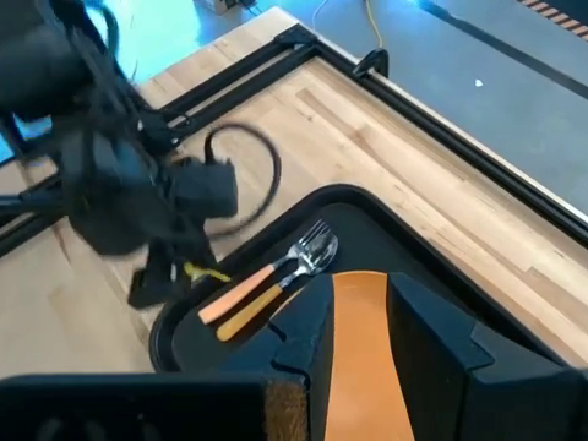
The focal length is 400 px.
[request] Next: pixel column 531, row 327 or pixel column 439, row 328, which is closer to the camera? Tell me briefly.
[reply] Looks like pixel column 439, row 328.
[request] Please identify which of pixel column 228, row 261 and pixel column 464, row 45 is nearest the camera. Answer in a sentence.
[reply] Pixel column 228, row 261 is closer.
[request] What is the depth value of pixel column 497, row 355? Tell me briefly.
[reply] About 60 millimetres.
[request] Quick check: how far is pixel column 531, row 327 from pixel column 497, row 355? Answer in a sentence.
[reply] My estimate is 480 millimetres.
